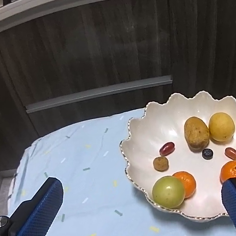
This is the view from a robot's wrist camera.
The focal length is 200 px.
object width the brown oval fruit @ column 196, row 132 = 5.1 centimetres
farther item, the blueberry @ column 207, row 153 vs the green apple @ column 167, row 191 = the blueberry
